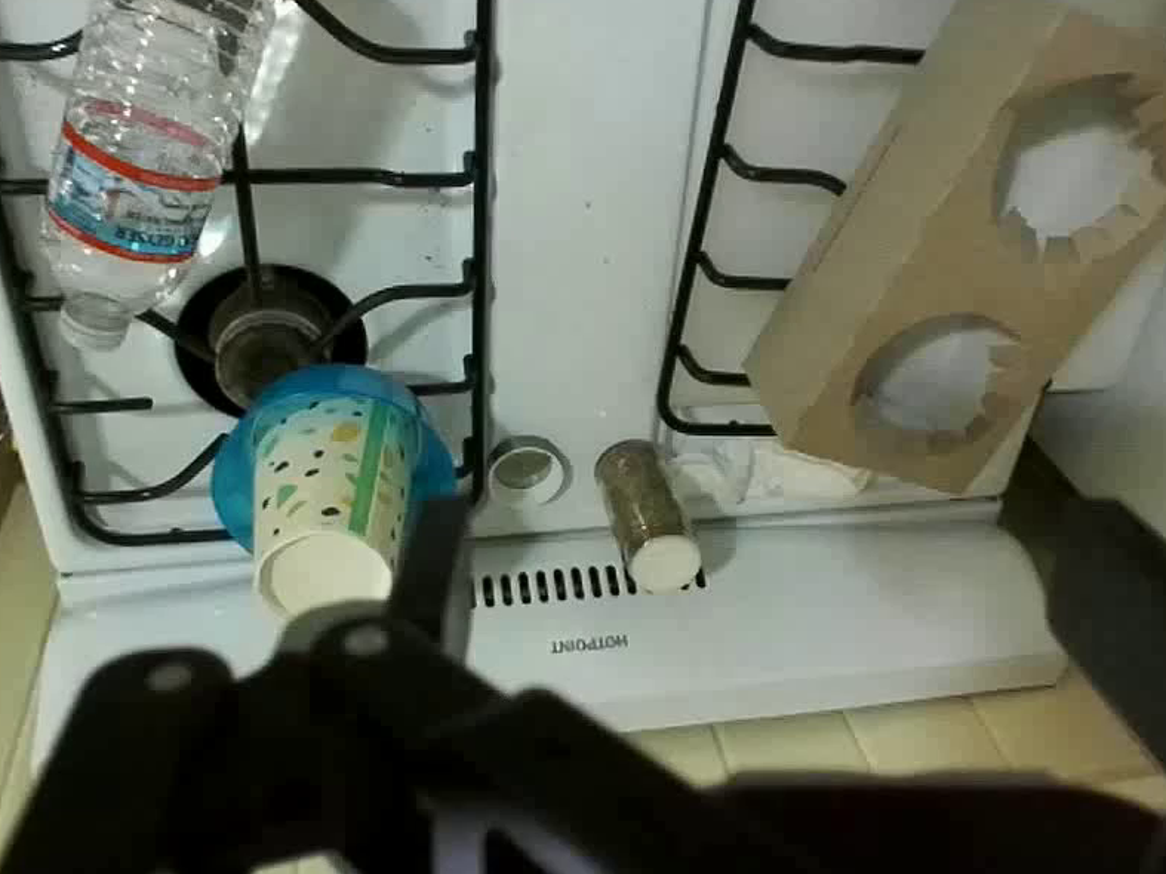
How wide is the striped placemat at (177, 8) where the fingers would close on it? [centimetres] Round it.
Can't see any striped placemat
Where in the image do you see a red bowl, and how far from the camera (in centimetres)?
Red bowl not found
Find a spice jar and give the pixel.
(643, 505)
